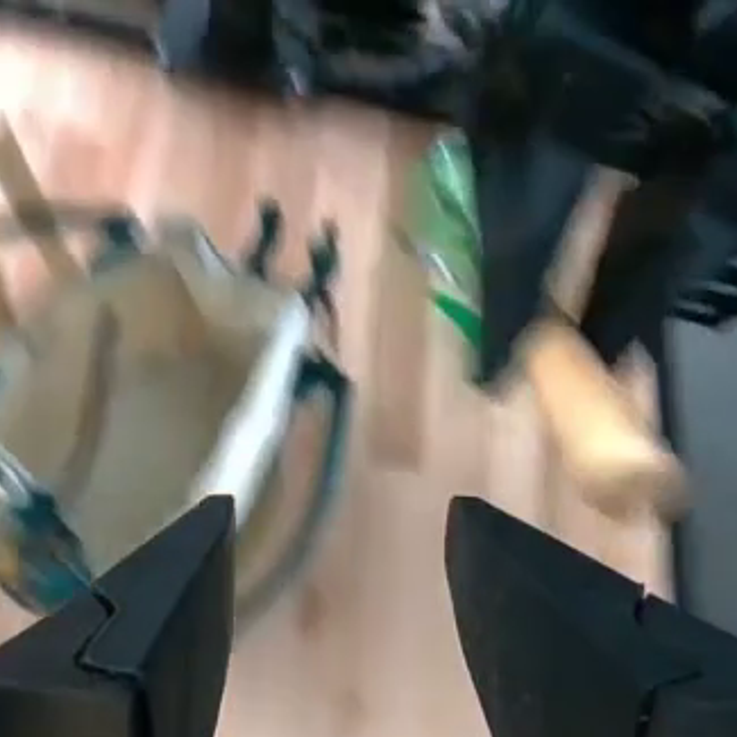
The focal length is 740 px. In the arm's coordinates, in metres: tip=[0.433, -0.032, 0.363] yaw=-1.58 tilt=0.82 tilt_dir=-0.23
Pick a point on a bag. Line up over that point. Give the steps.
Bag: pixel (123, 431)
Spot straight below the gripper: (152, 706)
Offset right in the image ≈ -0.031 m
Offset up in the image ≈ 0.163 m
Image right, in the arm's axes = (cos(yaw), sin(yaw)) = (cos(-1.58), sin(-1.58)) = (-0.009, -1.000)
Image up, in the arm's axes = (-sin(yaw), cos(yaw)) = (1.000, -0.009)
Move = offset right × image right + offset up × image up = -0.031 × (-0.009, -1.000) + 0.163 × (1.000, -0.009) = (0.163, 0.030) m
Target = tip + move = (0.433, -0.032) + (0.163, 0.030) = (0.596, -0.002) m
Length of the move = √(0.163² + 0.030²) = 0.166 m
Already lined up (within 0.02 m)? 0.166 ≥ 0.02, so no
